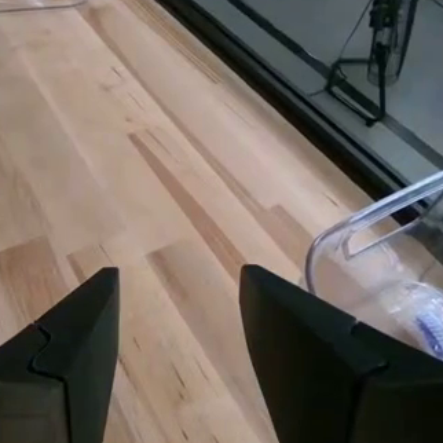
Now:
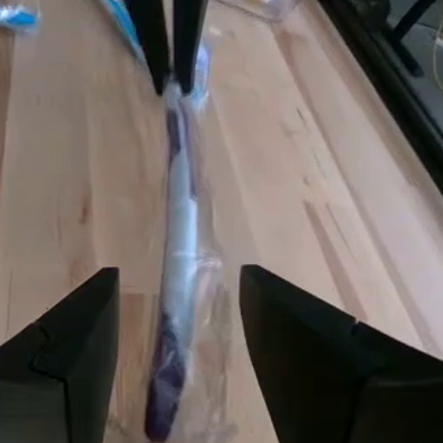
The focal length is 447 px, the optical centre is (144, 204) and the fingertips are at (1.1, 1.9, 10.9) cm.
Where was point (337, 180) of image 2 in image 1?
[153, 107]
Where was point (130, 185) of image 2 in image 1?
out of view
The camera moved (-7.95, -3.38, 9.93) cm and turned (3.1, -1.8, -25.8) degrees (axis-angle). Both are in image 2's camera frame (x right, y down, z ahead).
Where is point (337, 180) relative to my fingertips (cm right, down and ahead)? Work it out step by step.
Same point in image 1: (153, 107)
Lens distortion: small
With the camera's turn undone = (153, 107) rotated by (-3.1, 1.8, 25.8) degrees = (202, 148)
Disparity in x = 202 - 337 = -135 px
Pixels from centre = 202 - 144 = 58 px
Depth = (focal length * move right - pixels from centre * move ahead) / disparity = (447 * (-7.95) - 58 * 9.93) / (-135) = (-3553.65 - 575.94) / (-135) = -4129.59 / (-135) = 30.6 cm
Right of the camera = (x - centre x) * depth / focal length = (337 - 144) * 30.6 / 447 = 13.2 cm
Down from the camera = (y - centre y) * depth / focal length = (180 - 204) * 30.6 / 447 = -1.6 cm
From the fingertips = (right, down, depth) - fingertips = (13.2, -1.6, 30.6) - (1.1, 1.9, 10.9) = (12.1, -3.5, 19.7) cm
Between the fingers? no
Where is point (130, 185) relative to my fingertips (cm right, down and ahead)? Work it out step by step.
Same point in image 1: out of view, so can't triangulate
Depth by eye: about 23.6 cm
Right of the camera = (x - centre x) * depth / focal length = (130 - 144) * 23.6 / 447 = -0.7 cm
Down from the camera = (y - centre y) * depth / focal length = (185 - 204) * 23.6 / 447 = -1.0 cm
From the fingertips = (right, down, depth) - fingertips = (-0.7, -1.0, 23.6) - (1.1, 1.9, 10.9) = (-1.8, -2.9, 12.7) cm
Between the fingers? no
